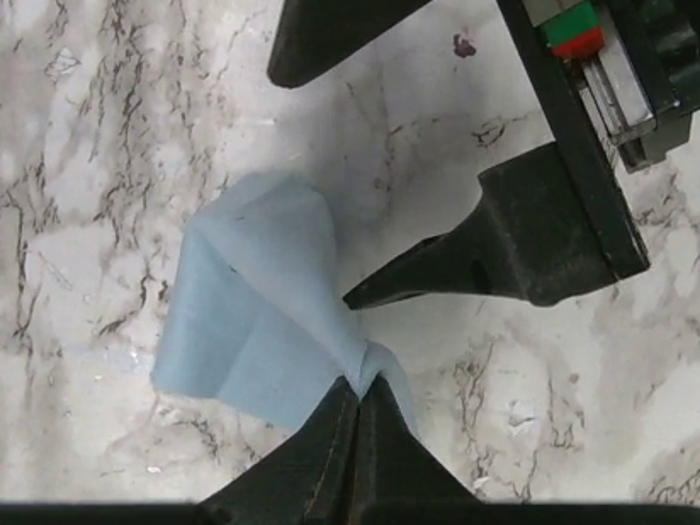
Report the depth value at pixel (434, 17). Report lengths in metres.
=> 0.250 metres.
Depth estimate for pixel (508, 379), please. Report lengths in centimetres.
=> 25.0 centimetres.
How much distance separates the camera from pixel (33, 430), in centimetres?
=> 23.4 centimetres.
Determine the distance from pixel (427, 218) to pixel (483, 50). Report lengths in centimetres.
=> 6.7 centimetres.
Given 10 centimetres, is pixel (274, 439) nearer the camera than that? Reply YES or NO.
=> NO.
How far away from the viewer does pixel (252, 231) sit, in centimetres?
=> 18.8 centimetres.
